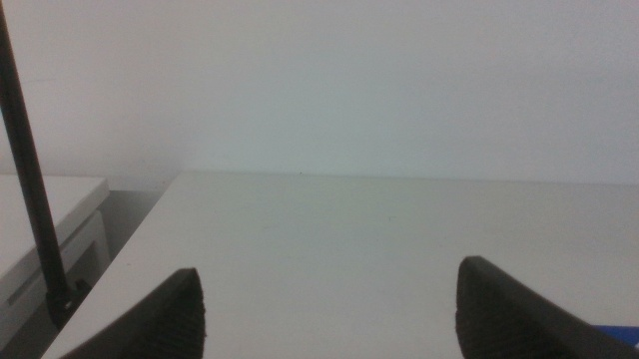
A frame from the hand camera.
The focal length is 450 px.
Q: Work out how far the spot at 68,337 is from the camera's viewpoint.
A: Close to 36.4 cm.
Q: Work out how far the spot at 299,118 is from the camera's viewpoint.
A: Close to 62.6 cm.
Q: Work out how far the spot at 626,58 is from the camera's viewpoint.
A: Close to 58.0 cm.
